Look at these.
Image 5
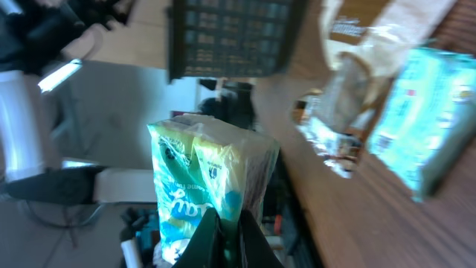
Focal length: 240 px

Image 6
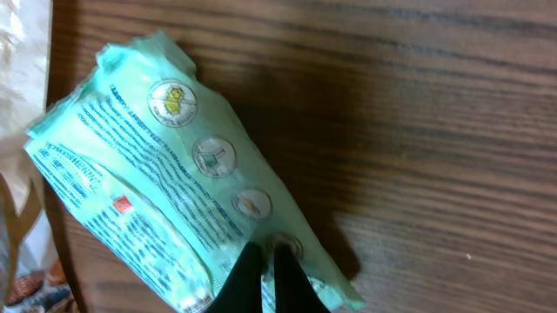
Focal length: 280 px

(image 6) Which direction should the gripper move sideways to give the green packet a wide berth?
Right

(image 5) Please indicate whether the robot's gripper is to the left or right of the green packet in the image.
Left

